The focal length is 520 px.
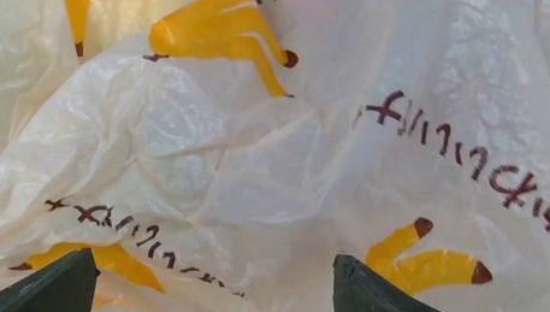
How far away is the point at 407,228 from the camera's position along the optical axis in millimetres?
146

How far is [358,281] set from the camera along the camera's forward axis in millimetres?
119

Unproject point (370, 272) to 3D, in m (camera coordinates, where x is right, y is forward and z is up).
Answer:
(0.022, 0.124, -0.028)

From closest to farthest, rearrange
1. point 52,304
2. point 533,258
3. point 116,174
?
point 52,304 → point 533,258 → point 116,174

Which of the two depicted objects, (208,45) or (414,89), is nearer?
(414,89)

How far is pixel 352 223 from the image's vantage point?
148 mm

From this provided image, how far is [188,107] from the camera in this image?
155mm

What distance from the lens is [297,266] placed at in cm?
15.3

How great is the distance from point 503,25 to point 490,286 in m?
0.068

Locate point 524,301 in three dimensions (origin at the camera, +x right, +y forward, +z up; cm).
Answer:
(6.3, 13.5, -3.7)

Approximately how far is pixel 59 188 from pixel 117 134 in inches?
0.97

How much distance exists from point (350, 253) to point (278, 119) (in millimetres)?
44

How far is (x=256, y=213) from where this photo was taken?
0.147m

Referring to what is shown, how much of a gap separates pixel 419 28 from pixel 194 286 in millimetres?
98

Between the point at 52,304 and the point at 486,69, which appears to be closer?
the point at 52,304

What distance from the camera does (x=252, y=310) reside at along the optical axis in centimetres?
15.6

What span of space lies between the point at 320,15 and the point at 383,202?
6.8cm

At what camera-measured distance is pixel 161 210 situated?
0.153 meters

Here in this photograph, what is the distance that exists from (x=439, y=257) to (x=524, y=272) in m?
0.020

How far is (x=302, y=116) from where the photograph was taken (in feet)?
0.507

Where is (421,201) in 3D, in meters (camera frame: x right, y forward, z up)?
(0.040, 0.146, -0.013)

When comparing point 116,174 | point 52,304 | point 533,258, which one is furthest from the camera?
point 116,174
